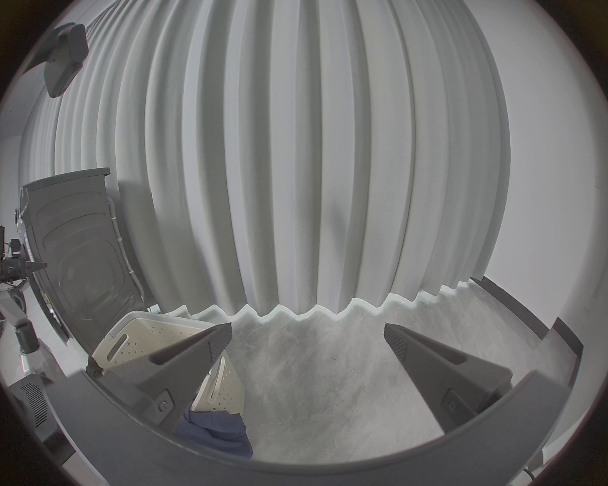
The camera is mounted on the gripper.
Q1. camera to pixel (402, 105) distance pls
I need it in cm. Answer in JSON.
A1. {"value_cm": 47.9}

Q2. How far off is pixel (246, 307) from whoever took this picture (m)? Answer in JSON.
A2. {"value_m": 0.852}

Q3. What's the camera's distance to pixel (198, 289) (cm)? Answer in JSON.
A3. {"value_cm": 75.8}

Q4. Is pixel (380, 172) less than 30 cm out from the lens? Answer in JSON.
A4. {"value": false}

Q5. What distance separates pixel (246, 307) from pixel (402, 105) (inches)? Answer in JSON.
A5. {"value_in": 47.8}

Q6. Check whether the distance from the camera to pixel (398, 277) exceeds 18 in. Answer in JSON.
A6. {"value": true}

